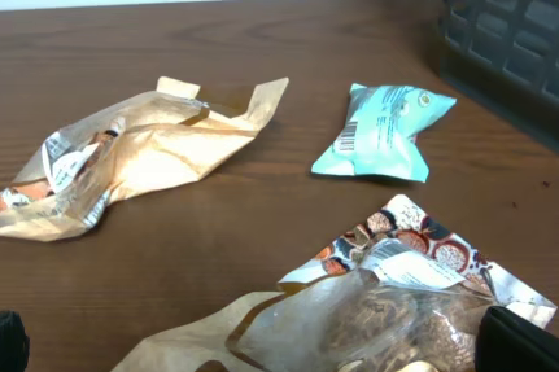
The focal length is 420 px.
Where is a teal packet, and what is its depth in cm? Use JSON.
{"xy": [372, 149], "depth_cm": 28.8}
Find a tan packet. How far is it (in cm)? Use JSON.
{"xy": [148, 145], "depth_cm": 28.9}
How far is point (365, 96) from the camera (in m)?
0.326
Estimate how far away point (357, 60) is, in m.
0.443
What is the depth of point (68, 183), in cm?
24.1
